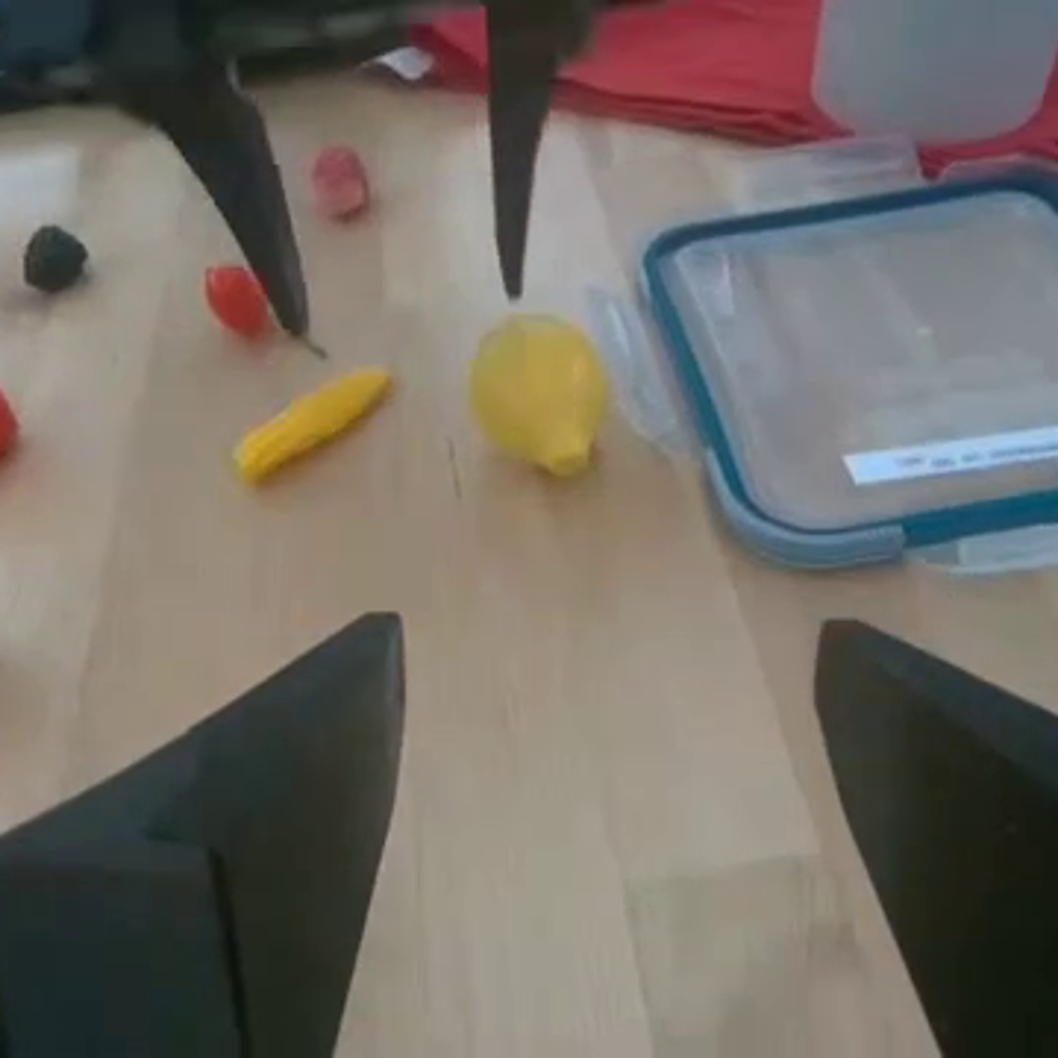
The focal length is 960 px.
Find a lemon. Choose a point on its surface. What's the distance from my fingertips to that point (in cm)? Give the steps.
Where the fingertips would meet: pixel (616, 689), depth ≈ 10.9 cm
Lemon: pixel (536, 380), depth ≈ 28.6 cm
Ahead = object depth - fingertip depth = 28.6 - 10.9 = 17.7 cm
Right of the fingertips ≈ -0.7 cm
Down from the fingertips ≈ -6.2 cm
Distance = √(ahead² + right² + down²) = √(17.7² + (-0.7)² + (-6.2)²) = 18.8 cm
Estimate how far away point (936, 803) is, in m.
0.082
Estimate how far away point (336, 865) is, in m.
0.081
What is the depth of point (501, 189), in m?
0.265
